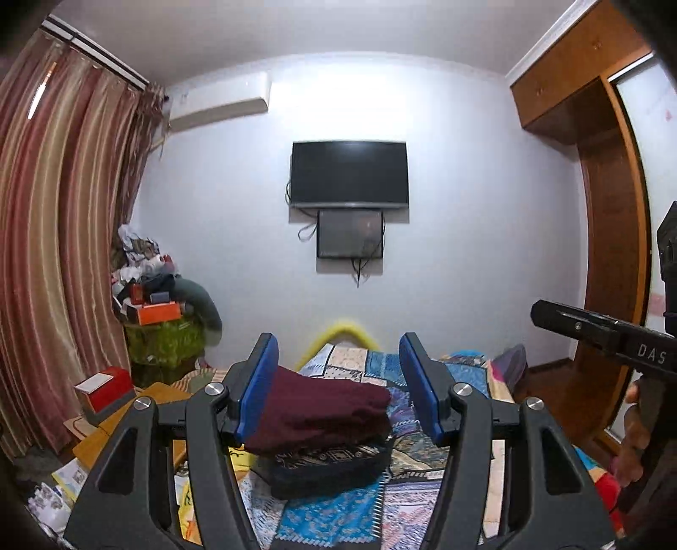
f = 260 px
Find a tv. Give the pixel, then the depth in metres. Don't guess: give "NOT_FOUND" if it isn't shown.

[349, 174], 1.48m

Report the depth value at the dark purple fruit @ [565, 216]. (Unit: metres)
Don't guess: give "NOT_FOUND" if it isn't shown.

NOT_FOUND

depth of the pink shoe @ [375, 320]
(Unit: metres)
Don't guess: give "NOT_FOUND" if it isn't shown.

NOT_FOUND

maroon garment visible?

yes

